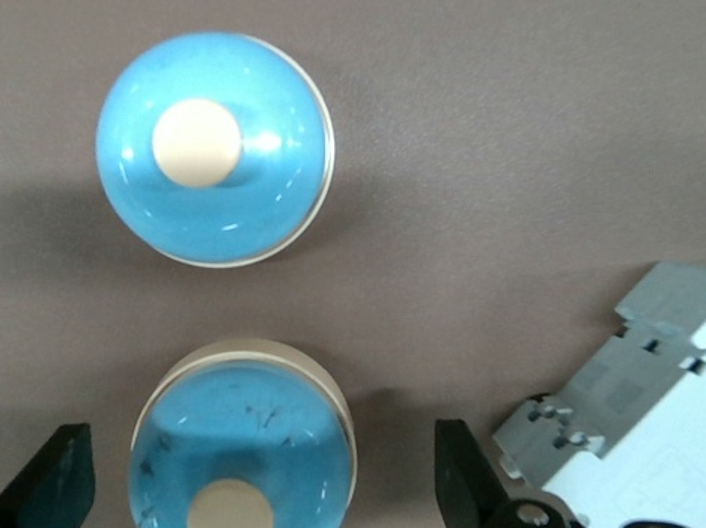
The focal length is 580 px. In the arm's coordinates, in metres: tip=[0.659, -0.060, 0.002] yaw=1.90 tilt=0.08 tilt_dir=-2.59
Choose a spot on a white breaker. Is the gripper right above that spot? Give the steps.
White breaker: pixel (660, 384)
Going straight down, the gripper lands at: (263, 432)
Offset right in the image ≈ 0.098 m
Offset up in the image ≈ 0.019 m
Image right, in the arm's axes = (cos(yaw), sin(yaw)) = (cos(1.90), sin(1.90)) = (-0.323, 0.946)
Image up, in the arm's axes = (-sin(yaw), cos(yaw)) = (-0.946, -0.323)
Move = offset right × image right + offset up × image up = 0.098 × (-0.323, 0.946) + 0.019 × (-0.946, -0.323) = (-0.050, 0.087) m
New position = tip + move = (0.659, -0.060) + (-0.050, 0.087) = (0.609, 0.027) m
Length of the move = √((-0.050)² + 0.087²) = 0.100 m
Lined up (within 0.02 m)? 0.100 ≥ 0.02, so no
